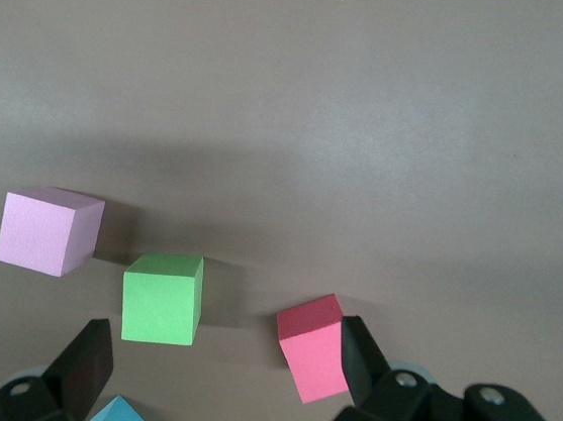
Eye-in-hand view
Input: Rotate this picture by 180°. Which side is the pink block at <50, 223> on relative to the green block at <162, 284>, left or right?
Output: right
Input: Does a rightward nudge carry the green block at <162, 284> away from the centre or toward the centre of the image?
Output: toward the centre
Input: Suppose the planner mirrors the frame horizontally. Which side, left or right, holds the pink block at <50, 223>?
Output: right
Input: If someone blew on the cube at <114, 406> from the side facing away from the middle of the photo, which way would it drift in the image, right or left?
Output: right
